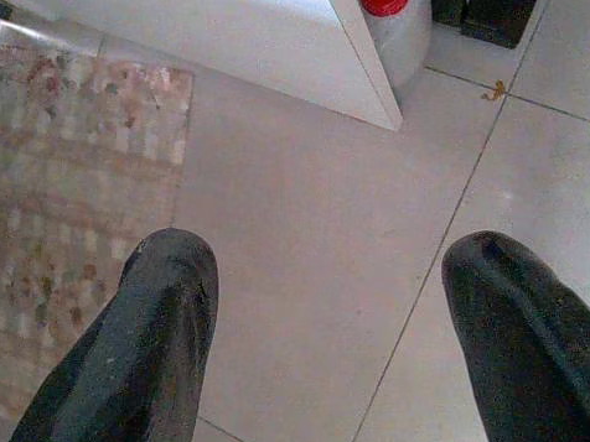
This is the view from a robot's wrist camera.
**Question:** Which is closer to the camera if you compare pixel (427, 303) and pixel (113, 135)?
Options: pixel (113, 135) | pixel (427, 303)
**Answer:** pixel (427, 303)

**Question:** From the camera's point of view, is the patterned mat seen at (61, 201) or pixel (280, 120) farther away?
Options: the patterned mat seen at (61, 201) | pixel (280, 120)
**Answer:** the patterned mat seen at (61, 201)

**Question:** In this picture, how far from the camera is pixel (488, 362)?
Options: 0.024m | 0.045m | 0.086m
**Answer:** 0.086m

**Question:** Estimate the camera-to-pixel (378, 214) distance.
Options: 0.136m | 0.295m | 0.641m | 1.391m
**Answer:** 0.641m

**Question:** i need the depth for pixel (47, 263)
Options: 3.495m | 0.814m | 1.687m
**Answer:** 0.814m

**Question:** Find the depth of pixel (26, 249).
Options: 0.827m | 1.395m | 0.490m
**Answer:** 0.827m

